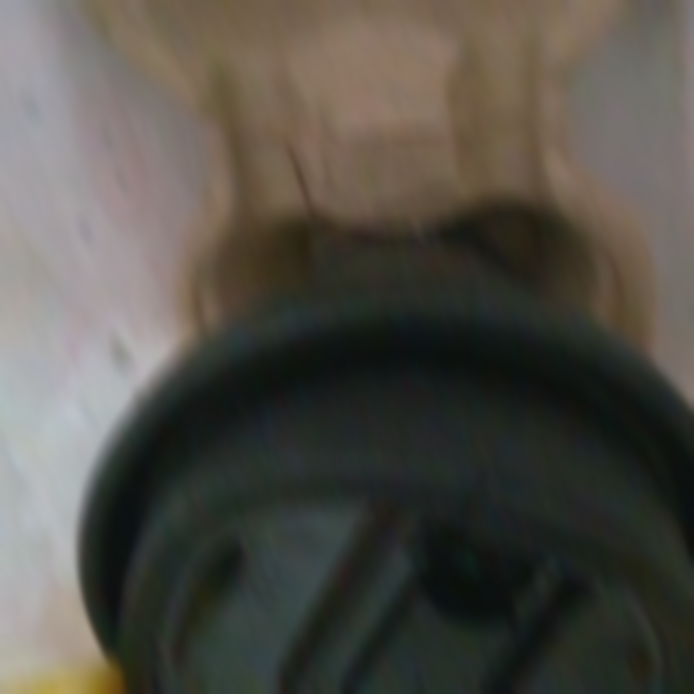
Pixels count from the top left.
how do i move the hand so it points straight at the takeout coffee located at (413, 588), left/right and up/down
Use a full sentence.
Relative to where the gripper currently aims, the takeout coffee located at (413, 588) lies 0 mm right and 25 mm up.
